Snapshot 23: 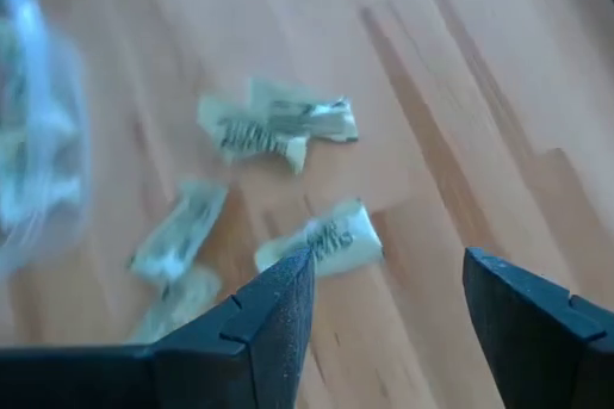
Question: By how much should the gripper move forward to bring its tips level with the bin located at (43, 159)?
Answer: Approximately 9.8 cm

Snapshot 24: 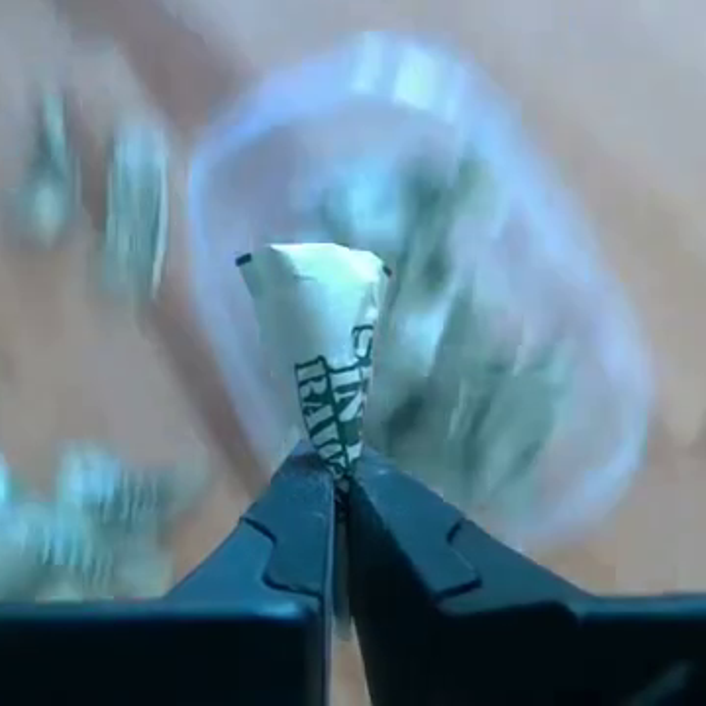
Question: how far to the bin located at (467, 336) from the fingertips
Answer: Approximately 11.3 cm

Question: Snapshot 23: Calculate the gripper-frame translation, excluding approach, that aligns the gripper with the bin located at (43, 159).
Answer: Left 17.4 cm and up 0.3 cm

